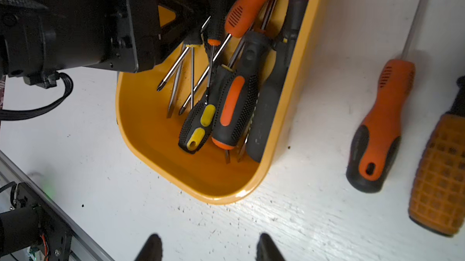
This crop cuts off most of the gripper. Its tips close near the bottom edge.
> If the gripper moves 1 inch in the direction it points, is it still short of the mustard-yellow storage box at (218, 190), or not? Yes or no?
Yes.
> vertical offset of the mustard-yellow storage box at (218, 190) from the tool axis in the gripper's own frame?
Down: 5.2 cm.
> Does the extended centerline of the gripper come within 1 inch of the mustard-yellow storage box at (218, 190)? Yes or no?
No.
